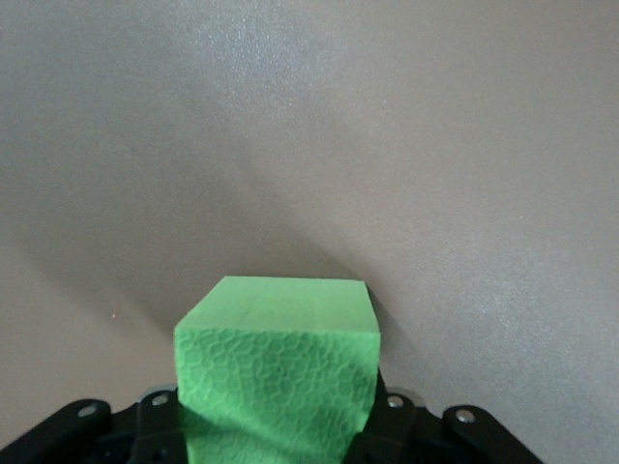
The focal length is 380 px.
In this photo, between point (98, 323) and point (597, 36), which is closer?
point (597, 36)

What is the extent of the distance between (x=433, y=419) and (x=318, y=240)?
0.080 meters

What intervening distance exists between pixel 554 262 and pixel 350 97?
10.8 cm

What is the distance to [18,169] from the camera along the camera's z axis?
0.565ft

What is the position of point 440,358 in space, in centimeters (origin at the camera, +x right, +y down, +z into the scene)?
(5.6, 5.3, 16.3)

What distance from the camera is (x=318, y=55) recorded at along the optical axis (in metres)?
0.153

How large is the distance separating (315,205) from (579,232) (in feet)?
0.356

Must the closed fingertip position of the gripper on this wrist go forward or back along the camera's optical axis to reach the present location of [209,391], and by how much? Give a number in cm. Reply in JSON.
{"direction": "back", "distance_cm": 5.7}

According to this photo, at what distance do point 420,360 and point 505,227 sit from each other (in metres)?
0.067

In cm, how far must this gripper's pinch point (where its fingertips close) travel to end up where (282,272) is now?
4.7

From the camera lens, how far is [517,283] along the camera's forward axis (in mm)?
156

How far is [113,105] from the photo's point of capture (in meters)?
0.164

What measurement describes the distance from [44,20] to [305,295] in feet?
0.540

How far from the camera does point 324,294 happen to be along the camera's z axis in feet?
0.455

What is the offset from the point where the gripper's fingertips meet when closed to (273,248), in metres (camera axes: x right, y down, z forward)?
(-0.007, -0.057, 0.000)

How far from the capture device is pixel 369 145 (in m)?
0.155

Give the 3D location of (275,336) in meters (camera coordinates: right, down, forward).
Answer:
(-0.010, 0.028, 0.105)

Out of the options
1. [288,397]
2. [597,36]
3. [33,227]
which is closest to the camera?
[288,397]

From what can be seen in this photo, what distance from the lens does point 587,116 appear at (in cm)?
14.6

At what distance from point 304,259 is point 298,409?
0.069 m

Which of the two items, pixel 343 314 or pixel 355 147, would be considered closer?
pixel 343 314

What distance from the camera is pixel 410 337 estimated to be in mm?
163

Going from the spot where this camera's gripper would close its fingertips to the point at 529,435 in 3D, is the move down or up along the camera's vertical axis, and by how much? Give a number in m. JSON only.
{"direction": "down", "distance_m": 0.025}

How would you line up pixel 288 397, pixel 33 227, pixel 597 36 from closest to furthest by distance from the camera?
pixel 288 397 → pixel 597 36 → pixel 33 227

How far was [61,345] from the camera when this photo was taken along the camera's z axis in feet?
0.593

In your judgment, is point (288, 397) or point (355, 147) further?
point (355, 147)

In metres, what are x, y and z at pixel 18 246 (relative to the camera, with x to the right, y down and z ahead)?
(-0.140, 0.005, 0.177)
